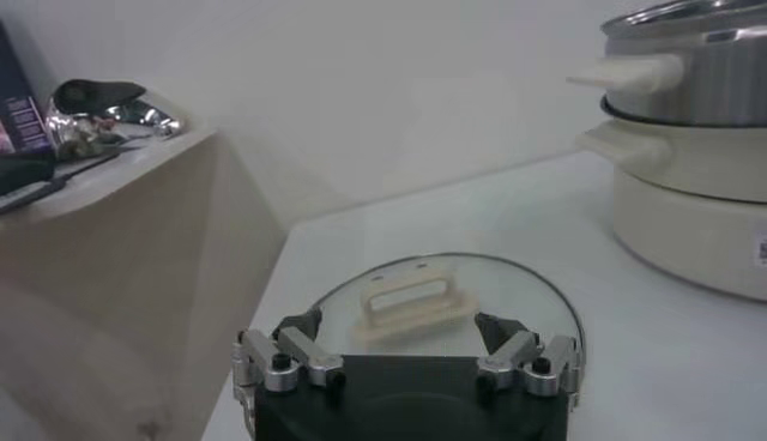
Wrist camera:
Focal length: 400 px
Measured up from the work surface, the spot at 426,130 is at 98 millimetres.
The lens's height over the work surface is 261 millimetres.
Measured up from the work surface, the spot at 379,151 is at 83 millimetres.
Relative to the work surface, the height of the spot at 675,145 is 132 millimetres.
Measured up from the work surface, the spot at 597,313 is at 0 millimetres.
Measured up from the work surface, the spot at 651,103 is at 163 millimetres.
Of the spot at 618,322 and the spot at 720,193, the spot at 720,193 is higher.
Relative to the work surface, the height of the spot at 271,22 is 314 millimetres.
